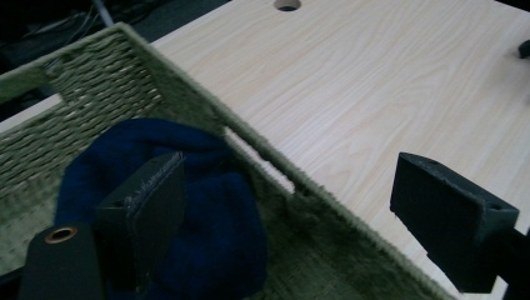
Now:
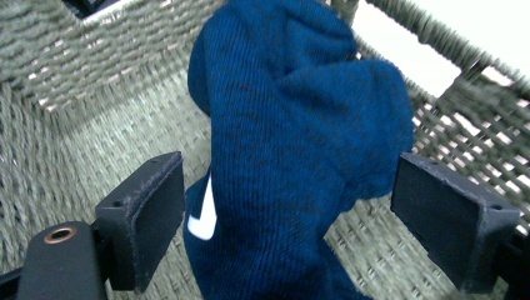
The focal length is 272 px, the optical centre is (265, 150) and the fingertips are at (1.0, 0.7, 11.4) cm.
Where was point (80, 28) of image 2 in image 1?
out of view
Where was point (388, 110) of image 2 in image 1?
[239, 222]
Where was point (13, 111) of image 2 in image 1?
out of view
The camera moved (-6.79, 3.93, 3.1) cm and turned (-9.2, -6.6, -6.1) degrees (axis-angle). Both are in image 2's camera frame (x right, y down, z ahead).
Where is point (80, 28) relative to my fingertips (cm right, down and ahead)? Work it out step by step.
Match in image 1: out of view, so can't triangulate
Depth: about 23.6 cm
Right of the camera: about -16.2 cm
Down from the camera: about -10.7 cm
From the fingertips = (right, down, depth) - fingertips = (-16.2, -10.7, 23.6) - (1.0, 0.7, 11.4) = (-17.2, -11.4, 12.2) cm
Is that point where the fingertips would close? no
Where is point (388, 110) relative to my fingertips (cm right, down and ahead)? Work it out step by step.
Match in image 1: (239, 222)
Lens distortion: small
Corrected for the turn = (239, 222) rotated by (9.2, 6.6, 6.1) degrees = (266, 175)
Parallax in x = 266 - 388 = -122 px
Pixels from centre = 266 - 265 = 1 px
Depth = (focal length * move right - pixels from centre * move ahead) / parallax = (272 * (-6.79) - 1 * 3.1) / (-122) = (-1846.88 - 3.1) / (-122) = -1849.98 / (-122) = 15.2 cm
Right of the camera = (x - centre x) * depth / focal length = (388 - 265) * 15.2 / 272 = 6.9 cm
Down from the camera = (y - centre y) * depth / focal length = (110 - 150) * 15.2 / 272 = -2.2 cm
From the fingertips = (right, down, depth) - fingertips = (6.9, -2.2, 15.2) - (1.0, 0.7, 11.4) = (5.9, -2.9, 3.8) cm
Is that point where the fingertips would close? no
